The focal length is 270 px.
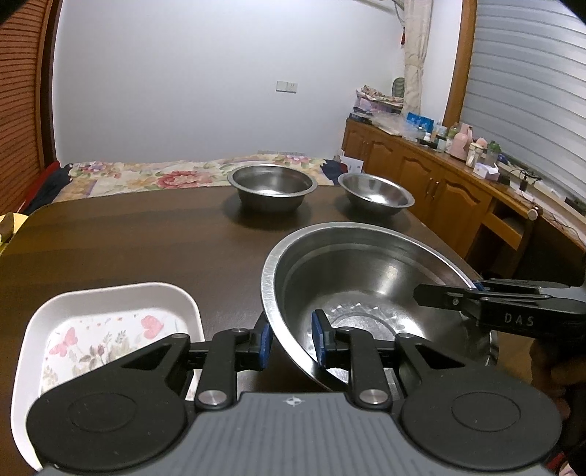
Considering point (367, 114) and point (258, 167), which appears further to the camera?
point (367, 114)

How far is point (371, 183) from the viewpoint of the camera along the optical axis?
47.3 cm

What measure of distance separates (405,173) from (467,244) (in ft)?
2.083

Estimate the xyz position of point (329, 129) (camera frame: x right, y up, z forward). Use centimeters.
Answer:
(28.2, 109.8, 219.1)

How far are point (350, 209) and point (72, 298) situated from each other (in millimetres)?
398

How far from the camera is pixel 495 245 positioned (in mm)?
1172

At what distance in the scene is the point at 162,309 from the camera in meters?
0.201

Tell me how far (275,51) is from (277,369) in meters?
2.214

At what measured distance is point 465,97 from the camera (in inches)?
57.10

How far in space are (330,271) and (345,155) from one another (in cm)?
227.2

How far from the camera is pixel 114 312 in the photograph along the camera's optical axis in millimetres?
186

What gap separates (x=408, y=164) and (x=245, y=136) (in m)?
1.265

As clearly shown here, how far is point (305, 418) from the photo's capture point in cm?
5.4

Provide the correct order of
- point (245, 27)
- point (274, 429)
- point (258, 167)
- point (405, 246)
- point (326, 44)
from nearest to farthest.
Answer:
point (274, 429), point (405, 246), point (258, 167), point (245, 27), point (326, 44)

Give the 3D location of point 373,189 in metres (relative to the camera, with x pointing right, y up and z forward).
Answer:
(0.140, 0.120, 0.477)

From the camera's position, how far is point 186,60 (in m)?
1.490

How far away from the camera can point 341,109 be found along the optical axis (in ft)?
6.912

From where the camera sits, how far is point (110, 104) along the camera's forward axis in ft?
4.774

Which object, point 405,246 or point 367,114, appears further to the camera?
point 367,114

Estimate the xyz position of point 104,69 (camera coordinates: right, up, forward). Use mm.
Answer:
(-1411, 1372, 1266)

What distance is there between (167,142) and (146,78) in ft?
1.852

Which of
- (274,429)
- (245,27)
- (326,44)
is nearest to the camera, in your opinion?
(274,429)
